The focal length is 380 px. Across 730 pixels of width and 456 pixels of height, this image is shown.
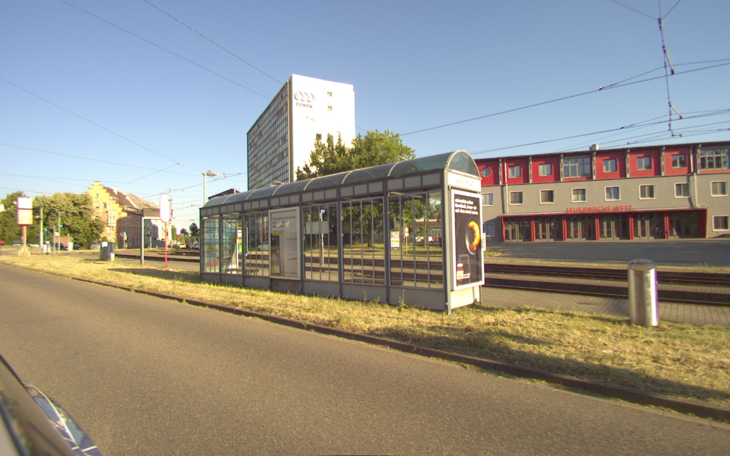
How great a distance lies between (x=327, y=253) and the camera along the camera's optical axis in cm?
893

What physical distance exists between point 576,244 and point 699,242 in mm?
11075

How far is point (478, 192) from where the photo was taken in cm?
789

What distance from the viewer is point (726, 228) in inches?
1870

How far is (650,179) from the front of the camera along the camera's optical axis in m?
49.6

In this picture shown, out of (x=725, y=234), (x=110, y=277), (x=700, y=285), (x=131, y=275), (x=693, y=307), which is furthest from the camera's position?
(x=725, y=234)

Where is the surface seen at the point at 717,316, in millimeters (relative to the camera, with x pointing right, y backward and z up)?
(6292, -6659, -1532)

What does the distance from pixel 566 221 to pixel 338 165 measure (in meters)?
32.1

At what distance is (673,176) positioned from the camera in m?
49.0

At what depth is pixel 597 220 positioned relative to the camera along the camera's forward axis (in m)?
51.0

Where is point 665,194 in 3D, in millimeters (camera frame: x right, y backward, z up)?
(39566, -49017, 4066)

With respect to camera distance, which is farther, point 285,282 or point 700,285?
point 700,285

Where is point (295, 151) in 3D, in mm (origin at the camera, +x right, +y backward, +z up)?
(-12170, -72489, 14023)

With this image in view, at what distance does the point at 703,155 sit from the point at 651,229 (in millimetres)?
10704

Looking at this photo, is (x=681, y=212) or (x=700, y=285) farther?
(x=681, y=212)

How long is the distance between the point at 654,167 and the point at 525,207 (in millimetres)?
16557

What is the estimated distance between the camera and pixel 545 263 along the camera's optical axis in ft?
69.9

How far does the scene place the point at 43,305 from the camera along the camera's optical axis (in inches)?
323

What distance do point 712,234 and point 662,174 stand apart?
9152 millimetres

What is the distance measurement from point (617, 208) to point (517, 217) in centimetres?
1218

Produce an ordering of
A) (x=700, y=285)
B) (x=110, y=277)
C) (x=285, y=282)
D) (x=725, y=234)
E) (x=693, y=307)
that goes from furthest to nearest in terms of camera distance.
1. (x=725, y=234)
2. (x=110, y=277)
3. (x=700, y=285)
4. (x=285, y=282)
5. (x=693, y=307)

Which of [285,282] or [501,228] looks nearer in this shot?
[285,282]

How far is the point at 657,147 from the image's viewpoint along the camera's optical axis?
4975 cm
